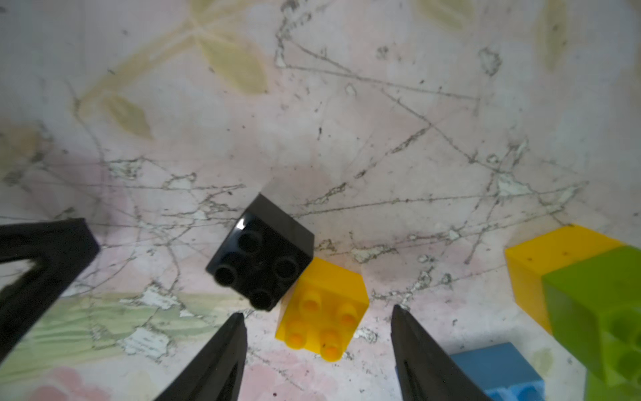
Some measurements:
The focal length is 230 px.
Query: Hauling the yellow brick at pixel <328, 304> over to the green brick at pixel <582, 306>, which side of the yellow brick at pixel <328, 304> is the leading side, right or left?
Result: right
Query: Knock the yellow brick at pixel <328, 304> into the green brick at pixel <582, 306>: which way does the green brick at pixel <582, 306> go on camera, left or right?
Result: right
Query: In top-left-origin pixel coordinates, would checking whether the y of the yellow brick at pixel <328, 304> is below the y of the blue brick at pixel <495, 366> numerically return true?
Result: yes
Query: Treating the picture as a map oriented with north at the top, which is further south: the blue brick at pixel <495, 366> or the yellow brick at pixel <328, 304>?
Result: the blue brick
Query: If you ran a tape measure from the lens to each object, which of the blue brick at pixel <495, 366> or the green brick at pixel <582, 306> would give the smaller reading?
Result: the green brick
